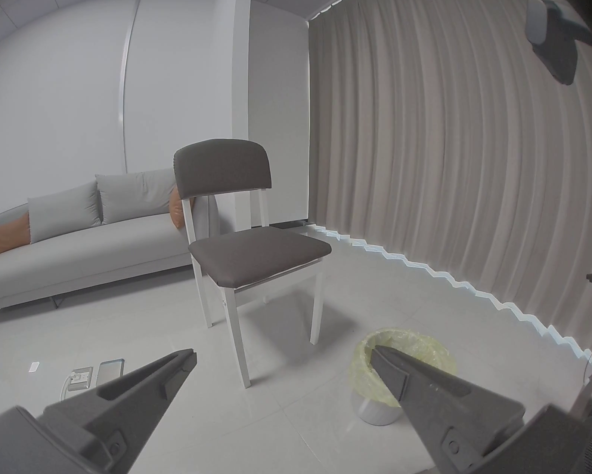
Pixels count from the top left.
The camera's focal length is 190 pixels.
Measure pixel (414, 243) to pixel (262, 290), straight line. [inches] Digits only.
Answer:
57.5
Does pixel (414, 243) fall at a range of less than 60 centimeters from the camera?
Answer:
no
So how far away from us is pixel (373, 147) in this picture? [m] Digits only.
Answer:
1.699
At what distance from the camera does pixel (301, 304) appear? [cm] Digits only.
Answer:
100.9
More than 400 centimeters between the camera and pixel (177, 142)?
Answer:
no
